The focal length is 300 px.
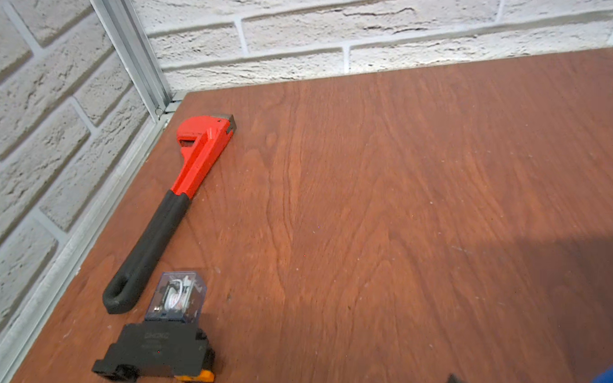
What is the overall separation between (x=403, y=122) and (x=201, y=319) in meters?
0.264

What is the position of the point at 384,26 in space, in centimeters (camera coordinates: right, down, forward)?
(10.0, -19.7, 42.2)

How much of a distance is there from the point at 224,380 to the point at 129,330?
0.226 feet

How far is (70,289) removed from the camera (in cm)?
24.1

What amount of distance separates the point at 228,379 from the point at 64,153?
1.030 feet

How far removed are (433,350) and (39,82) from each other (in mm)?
427

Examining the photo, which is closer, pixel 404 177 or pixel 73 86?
pixel 404 177

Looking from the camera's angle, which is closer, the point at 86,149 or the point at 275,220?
the point at 275,220

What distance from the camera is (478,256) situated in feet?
0.712

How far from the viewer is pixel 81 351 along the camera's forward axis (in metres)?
0.203

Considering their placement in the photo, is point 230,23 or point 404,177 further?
point 230,23

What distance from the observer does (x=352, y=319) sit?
0.644 feet

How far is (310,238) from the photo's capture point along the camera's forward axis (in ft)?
0.808

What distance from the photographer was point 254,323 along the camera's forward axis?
0.663 feet

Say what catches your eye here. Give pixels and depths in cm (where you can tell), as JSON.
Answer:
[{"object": "clear-capped relay", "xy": [176, 296]}, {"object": "black relay socket", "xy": [156, 355], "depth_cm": 17.3}]

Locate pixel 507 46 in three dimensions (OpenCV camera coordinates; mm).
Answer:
(256, -171, 424)

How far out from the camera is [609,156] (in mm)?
266

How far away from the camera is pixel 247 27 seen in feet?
1.433
